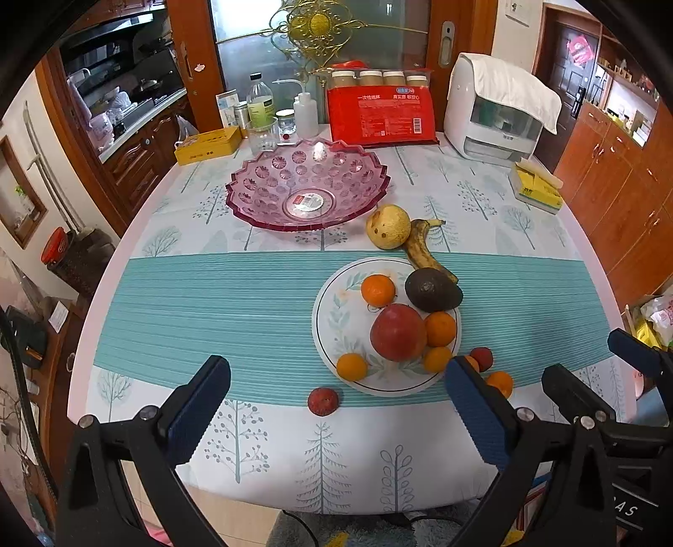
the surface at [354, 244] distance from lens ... 0.408m
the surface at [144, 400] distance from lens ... 0.269m
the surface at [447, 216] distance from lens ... 0.444m
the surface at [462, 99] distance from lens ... 0.454m
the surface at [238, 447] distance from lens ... 0.249m
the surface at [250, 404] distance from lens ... 0.279m
